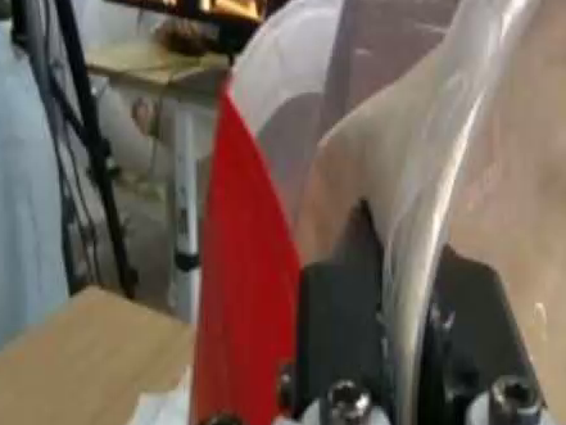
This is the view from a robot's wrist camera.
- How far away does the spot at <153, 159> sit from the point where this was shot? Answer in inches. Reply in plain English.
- I'd estimate 81.6 inches.
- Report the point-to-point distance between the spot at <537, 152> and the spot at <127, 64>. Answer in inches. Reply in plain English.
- Best guess: 56.0 inches.
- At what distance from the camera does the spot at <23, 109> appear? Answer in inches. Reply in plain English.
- Roughly 34.4 inches.
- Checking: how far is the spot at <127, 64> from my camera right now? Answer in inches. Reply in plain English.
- Estimated at 59.6 inches.
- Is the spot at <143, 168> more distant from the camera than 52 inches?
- Yes
